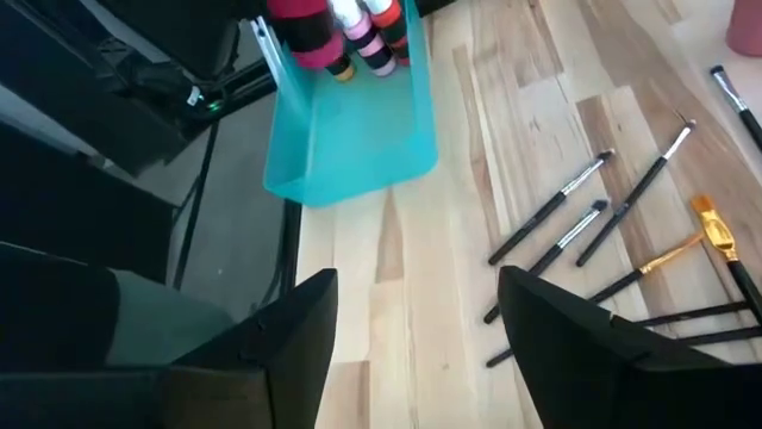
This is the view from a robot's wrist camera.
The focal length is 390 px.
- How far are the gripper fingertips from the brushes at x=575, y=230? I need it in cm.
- around 23.4 cm
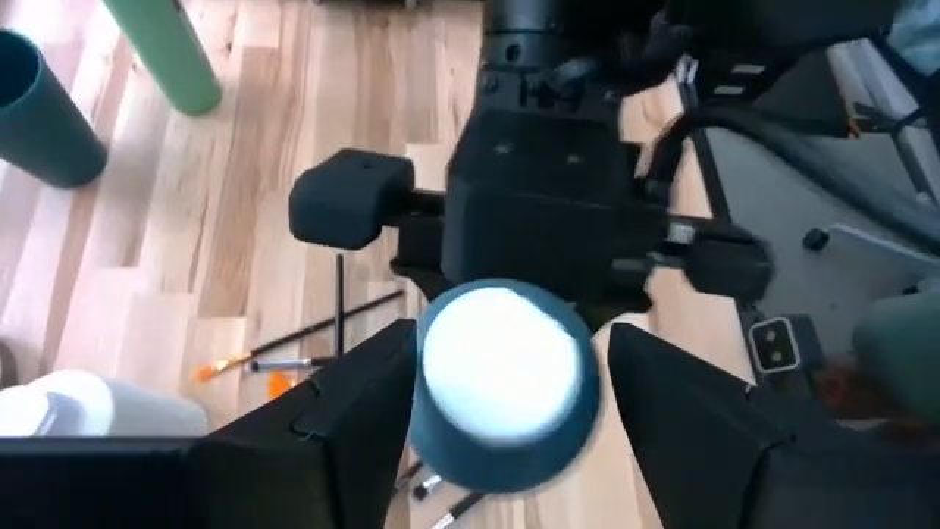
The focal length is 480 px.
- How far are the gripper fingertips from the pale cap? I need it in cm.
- around 2.8 cm
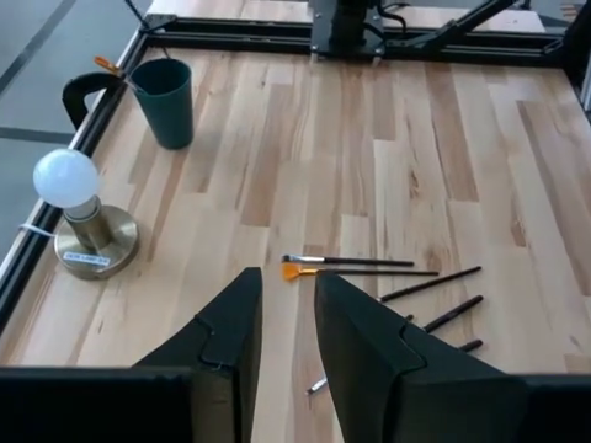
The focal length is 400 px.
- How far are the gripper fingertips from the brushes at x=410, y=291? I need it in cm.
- around 37.6 cm
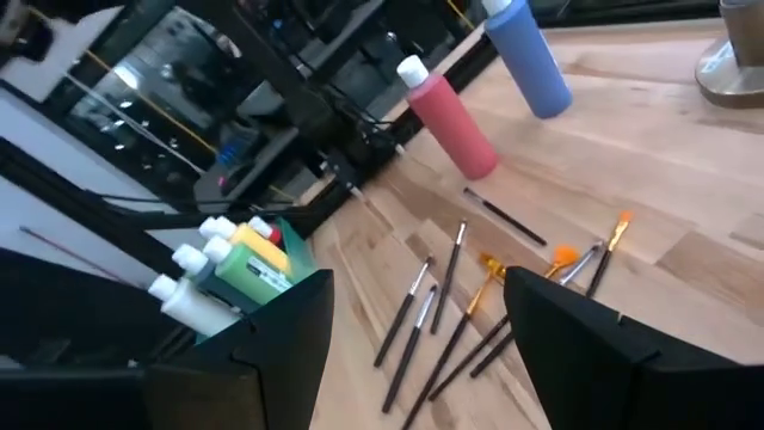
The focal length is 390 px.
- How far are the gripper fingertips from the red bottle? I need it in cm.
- around 35.9 cm
